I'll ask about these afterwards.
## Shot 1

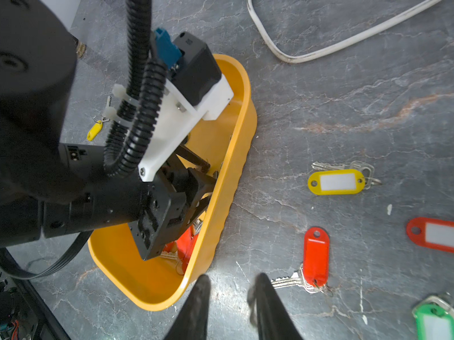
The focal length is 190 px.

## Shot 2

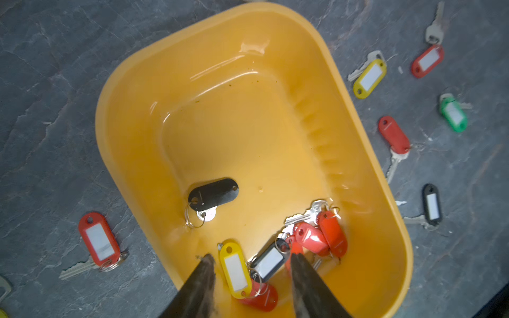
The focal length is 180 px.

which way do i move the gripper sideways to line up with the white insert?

left

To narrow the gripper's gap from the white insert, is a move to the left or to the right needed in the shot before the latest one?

right

